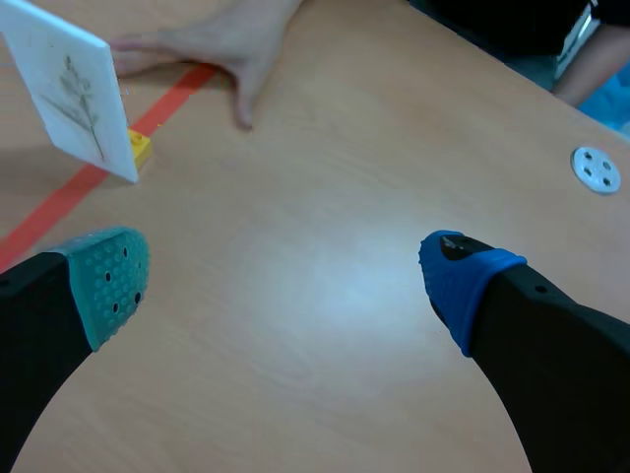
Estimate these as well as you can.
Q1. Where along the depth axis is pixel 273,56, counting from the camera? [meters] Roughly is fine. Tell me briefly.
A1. The distance from the camera to pixel 273,56 is 0.42 meters.

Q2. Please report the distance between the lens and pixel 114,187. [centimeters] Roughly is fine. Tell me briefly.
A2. The distance from the camera to pixel 114,187 is 33 centimeters.

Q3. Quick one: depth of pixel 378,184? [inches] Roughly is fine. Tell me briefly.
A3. Pixel 378,184 has a depth from the camera of 16 inches.

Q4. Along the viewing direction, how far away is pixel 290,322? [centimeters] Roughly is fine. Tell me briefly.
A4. Pixel 290,322 lies at roughly 33 centimeters from the camera.

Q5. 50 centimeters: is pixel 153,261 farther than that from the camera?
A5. No.

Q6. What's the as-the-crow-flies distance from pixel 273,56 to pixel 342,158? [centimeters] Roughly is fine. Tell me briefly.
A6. The distance of pixel 273,56 from pixel 342,158 is about 13 centimeters.

